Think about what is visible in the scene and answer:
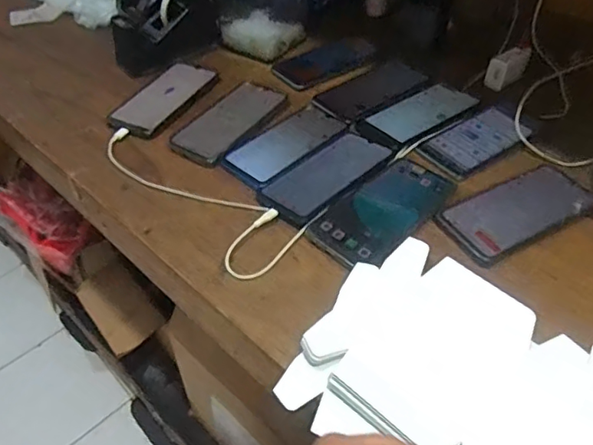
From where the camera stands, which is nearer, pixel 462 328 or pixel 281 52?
pixel 462 328

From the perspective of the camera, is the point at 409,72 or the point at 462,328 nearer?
the point at 462,328

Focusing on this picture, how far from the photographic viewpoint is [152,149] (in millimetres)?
667

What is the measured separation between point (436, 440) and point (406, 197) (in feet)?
0.863

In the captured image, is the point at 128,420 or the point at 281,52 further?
the point at 128,420

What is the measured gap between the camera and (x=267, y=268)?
0.525m

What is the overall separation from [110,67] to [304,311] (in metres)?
0.542

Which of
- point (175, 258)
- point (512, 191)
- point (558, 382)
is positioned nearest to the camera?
point (558, 382)

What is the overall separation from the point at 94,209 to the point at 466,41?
593 mm

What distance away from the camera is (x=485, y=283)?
49.9 cm

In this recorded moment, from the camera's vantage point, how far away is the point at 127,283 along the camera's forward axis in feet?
3.297

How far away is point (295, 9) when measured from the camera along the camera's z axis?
86.4 cm

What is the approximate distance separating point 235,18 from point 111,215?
1.373ft

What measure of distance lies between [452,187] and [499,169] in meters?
0.070

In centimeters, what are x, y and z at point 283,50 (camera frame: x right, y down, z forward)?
(-2.1, -26.7, 81.3)

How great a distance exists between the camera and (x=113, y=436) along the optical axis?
1.191 metres

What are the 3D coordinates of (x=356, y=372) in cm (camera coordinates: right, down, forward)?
(4.9, 12.3, 43.3)

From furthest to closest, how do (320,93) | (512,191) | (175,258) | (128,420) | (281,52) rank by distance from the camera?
(128,420) → (281,52) → (320,93) → (512,191) → (175,258)

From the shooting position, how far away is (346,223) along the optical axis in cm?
55.0

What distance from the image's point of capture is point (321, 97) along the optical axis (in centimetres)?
72.5

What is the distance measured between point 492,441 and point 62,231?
2.954 ft

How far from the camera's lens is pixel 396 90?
2.407 feet

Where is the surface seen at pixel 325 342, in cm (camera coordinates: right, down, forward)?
(2.4, 10.1, 44.3)
